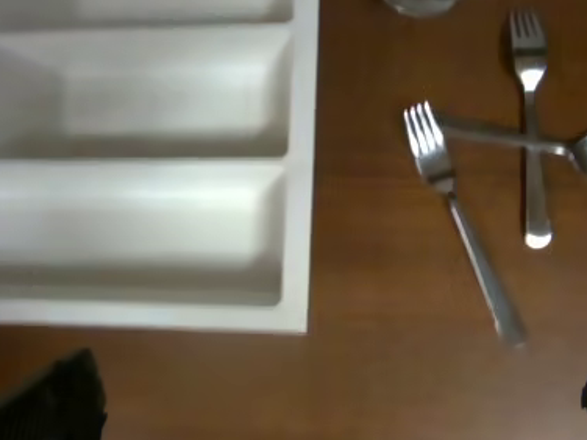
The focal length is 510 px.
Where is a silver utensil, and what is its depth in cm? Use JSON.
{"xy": [426, 138], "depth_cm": 39.5}
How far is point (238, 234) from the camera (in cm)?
39.4
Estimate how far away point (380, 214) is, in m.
0.39
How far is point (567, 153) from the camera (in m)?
0.39
